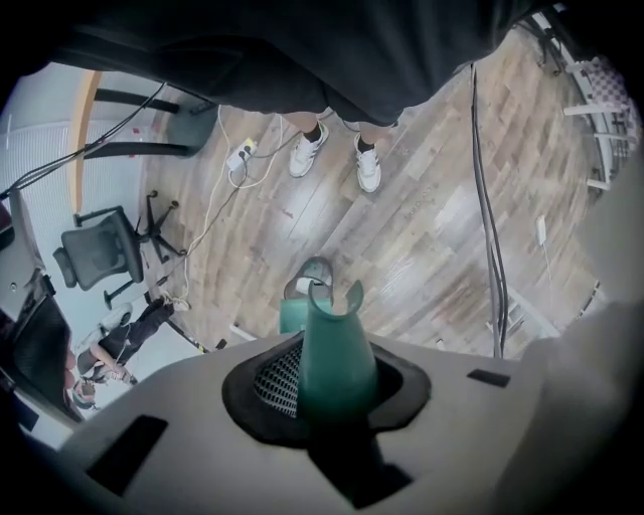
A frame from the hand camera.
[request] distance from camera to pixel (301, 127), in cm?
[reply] about 49.2cm
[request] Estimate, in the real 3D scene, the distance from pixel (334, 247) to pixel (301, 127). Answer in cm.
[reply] about 62.1cm
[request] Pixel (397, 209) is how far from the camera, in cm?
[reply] about 74.4cm
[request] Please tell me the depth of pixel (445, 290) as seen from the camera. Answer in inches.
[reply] about 34.5in
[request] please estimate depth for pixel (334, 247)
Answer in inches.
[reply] about 34.4in
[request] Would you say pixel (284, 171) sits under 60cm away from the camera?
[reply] no
